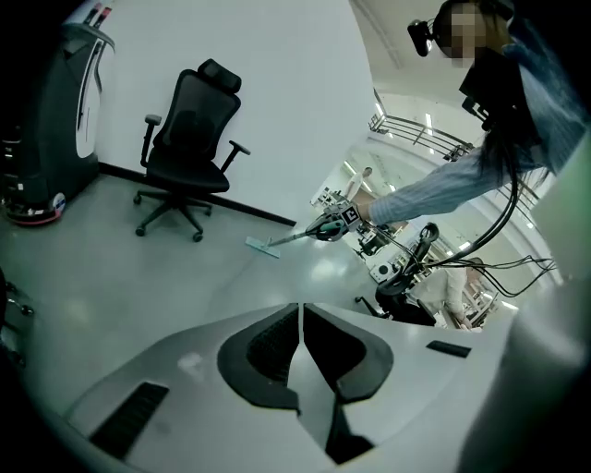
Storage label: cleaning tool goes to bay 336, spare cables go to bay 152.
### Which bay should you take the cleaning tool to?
Bay 336

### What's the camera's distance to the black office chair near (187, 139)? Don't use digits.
seventy-six centimetres

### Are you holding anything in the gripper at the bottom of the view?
No, I can't see anything held in the gripper at the bottom of the view.

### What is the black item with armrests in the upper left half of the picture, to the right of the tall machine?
An office chair with a headrest

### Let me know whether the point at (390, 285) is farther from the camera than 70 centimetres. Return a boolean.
true

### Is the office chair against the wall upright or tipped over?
It is standing upright on its base.

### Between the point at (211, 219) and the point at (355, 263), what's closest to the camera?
the point at (211, 219)

